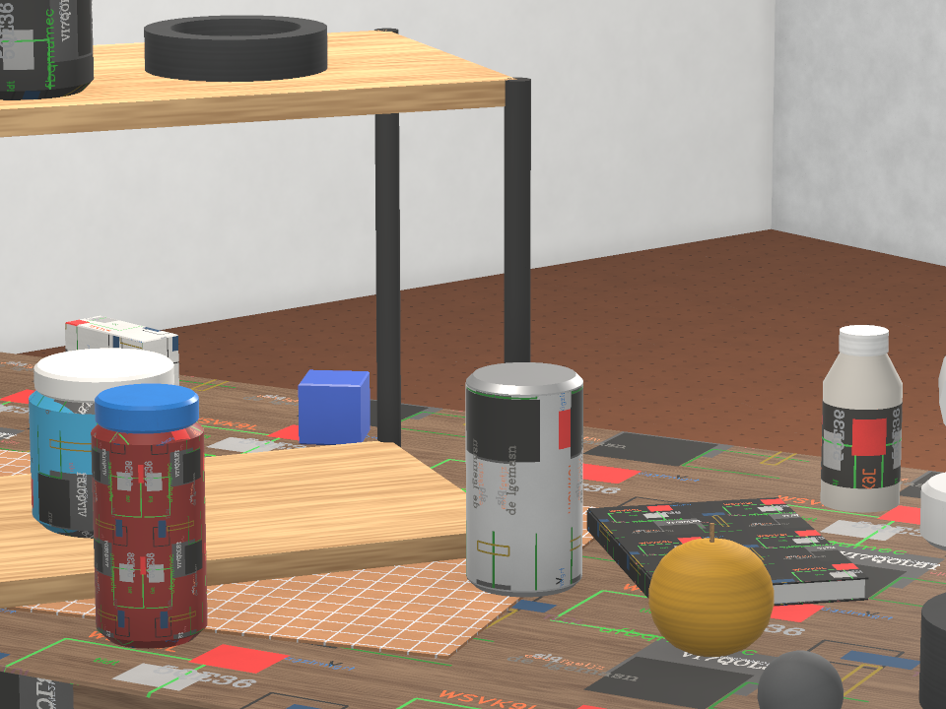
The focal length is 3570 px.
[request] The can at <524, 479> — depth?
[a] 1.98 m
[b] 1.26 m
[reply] a
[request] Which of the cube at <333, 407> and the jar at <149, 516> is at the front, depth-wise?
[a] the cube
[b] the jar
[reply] b
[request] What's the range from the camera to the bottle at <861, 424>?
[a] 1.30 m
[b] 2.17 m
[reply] b
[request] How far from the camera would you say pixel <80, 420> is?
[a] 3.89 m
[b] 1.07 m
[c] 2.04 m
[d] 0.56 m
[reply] c
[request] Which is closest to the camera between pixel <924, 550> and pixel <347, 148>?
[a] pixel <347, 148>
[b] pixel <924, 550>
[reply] b
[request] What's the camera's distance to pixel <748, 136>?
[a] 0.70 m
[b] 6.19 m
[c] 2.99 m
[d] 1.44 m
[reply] b
